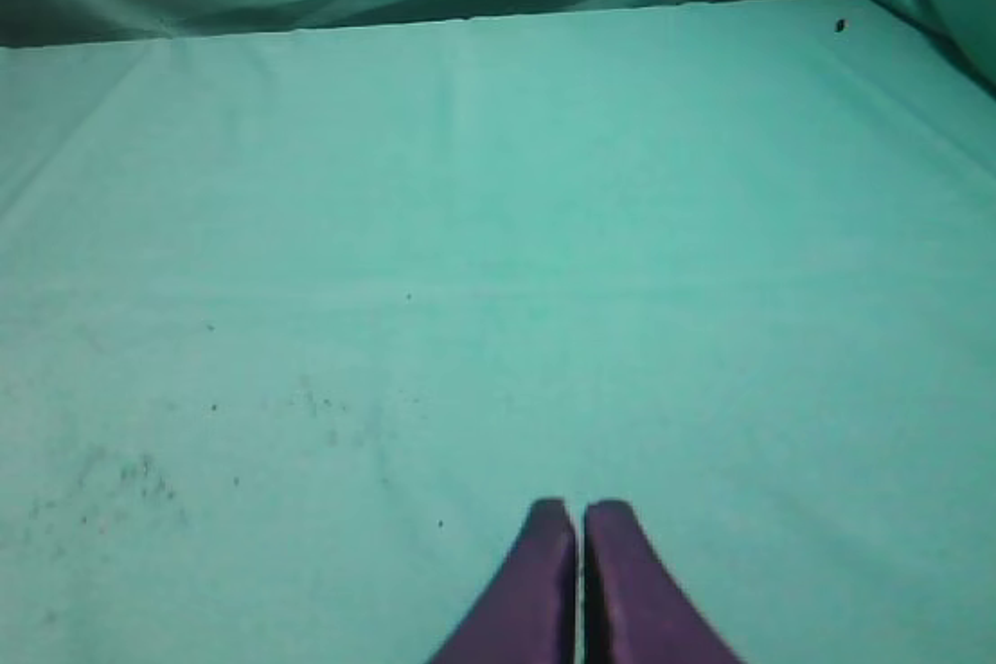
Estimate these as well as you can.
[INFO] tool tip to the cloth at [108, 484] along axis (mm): 169
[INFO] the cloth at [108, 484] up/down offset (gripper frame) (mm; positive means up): -120
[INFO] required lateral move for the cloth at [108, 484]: left
